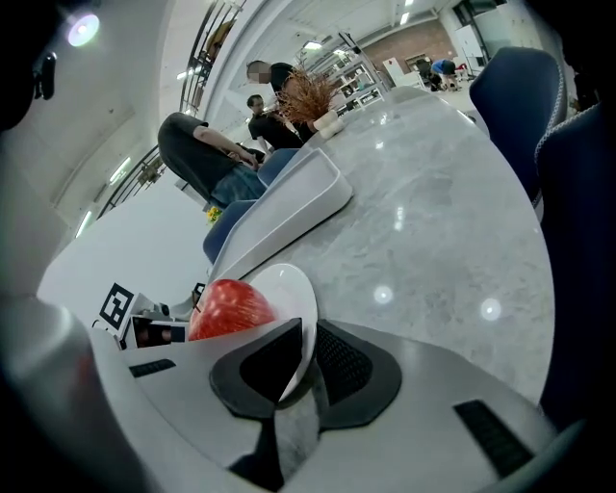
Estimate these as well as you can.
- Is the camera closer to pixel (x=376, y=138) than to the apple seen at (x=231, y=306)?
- No.
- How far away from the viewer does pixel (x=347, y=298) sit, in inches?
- About 4 inches.
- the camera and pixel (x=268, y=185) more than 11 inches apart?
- Yes.
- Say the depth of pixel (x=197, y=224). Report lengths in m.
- About 2.38 metres.
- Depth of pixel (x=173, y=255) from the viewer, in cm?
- About 201 centimetres.
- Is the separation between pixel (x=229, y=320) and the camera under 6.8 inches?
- Yes.
